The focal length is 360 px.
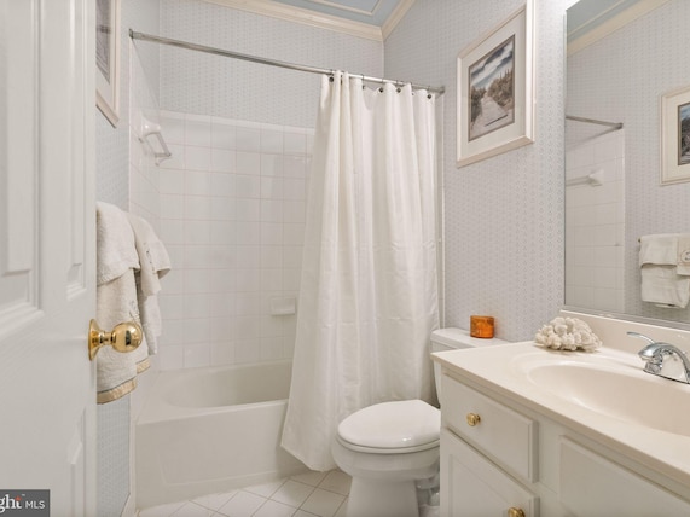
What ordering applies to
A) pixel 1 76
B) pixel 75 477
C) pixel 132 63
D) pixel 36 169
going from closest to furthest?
pixel 1 76 < pixel 36 169 < pixel 75 477 < pixel 132 63

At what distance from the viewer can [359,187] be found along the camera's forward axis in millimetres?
1751

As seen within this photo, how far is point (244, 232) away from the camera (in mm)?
2365

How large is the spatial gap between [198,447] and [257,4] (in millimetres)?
2603

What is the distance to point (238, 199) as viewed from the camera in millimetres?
2349

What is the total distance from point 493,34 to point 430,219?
847mm

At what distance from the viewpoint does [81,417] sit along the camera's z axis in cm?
54

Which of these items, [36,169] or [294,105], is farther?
[294,105]

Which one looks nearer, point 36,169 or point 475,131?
point 36,169

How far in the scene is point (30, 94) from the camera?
373 millimetres

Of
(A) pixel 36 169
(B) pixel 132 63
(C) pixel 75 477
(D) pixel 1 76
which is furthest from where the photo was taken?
(B) pixel 132 63

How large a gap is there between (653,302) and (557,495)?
2.17 ft

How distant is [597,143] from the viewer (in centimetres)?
116

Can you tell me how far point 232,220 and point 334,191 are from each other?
96cm

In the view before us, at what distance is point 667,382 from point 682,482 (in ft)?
1.37

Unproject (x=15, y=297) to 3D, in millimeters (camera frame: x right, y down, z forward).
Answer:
(-301, 36, 335)

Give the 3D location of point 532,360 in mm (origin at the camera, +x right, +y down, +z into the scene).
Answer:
(536, 292, 1014)

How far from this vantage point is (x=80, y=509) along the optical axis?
52 cm

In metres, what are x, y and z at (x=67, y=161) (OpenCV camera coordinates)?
(-0.37, -0.13, 0.49)

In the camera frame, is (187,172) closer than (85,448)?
No

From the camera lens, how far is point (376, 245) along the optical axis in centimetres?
180

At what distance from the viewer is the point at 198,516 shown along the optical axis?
1.53m

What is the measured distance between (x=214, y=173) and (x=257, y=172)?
10.6 inches
